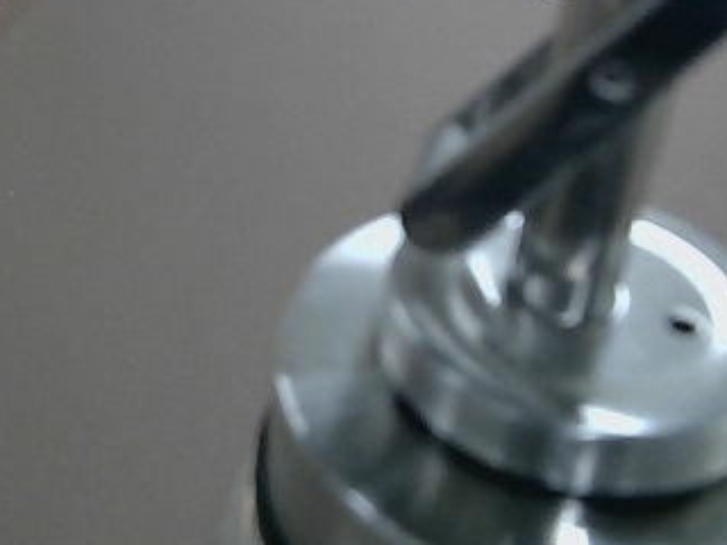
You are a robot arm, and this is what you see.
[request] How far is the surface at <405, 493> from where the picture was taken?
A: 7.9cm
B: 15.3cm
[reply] A
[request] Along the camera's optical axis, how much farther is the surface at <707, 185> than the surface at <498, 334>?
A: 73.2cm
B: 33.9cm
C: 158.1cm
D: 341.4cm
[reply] B
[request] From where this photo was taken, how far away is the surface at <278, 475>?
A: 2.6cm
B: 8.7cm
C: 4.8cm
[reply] B
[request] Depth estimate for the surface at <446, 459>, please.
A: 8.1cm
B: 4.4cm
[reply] A
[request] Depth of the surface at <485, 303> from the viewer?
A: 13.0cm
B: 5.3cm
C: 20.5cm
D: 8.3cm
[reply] D
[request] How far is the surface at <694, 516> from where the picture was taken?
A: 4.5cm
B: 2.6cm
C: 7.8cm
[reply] C
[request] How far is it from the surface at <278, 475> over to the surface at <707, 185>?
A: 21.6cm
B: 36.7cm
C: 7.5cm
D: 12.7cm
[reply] B
